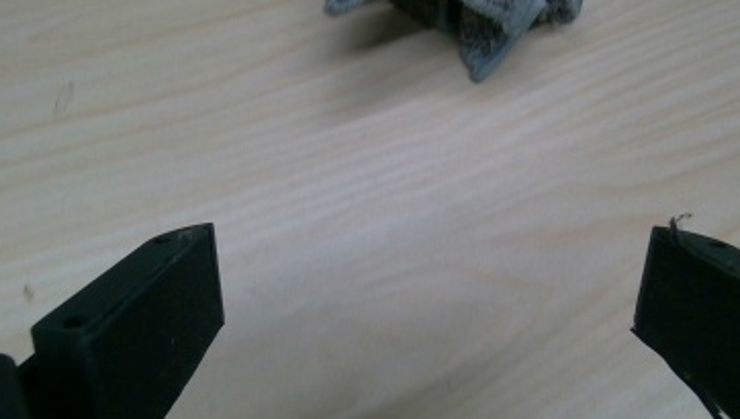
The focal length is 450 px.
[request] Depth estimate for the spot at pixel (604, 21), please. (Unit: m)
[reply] ~0.213 m
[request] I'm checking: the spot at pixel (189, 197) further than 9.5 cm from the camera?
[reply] yes
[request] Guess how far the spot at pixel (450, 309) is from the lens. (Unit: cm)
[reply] ~14.3 cm
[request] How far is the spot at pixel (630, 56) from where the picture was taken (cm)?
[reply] ~20.1 cm
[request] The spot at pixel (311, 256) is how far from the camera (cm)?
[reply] ~15.2 cm
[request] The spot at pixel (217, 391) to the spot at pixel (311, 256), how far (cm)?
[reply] ~5.0 cm
